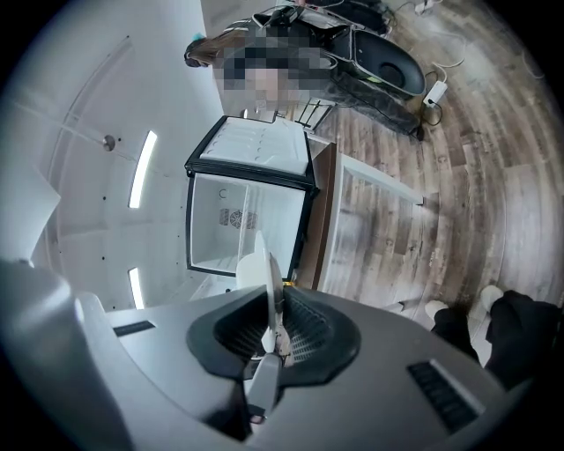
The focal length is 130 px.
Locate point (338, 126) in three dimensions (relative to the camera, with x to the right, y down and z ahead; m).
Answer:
(0.894, -1.519, 1.729)

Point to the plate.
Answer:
(263,273)

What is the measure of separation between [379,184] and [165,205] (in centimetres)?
455.3

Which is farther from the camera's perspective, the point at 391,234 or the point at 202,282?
the point at 202,282

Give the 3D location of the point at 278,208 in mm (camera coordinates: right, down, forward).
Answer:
(-21, -78, 704)

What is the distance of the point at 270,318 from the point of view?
0.089m

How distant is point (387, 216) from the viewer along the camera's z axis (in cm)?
89.6

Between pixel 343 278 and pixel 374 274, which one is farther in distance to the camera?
pixel 343 278

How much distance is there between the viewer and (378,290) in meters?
0.849

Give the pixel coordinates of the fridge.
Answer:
(247, 211)

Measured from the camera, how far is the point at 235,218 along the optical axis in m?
0.676

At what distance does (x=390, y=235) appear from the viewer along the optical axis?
84.5cm

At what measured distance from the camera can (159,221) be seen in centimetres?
317.5

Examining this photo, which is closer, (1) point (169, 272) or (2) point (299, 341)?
(2) point (299, 341)

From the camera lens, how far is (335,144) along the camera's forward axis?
1.418 ft

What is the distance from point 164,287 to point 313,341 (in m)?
5.611

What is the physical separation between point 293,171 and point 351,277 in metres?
1.238

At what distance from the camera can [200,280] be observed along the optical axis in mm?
4382

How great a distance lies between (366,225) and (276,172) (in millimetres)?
1073
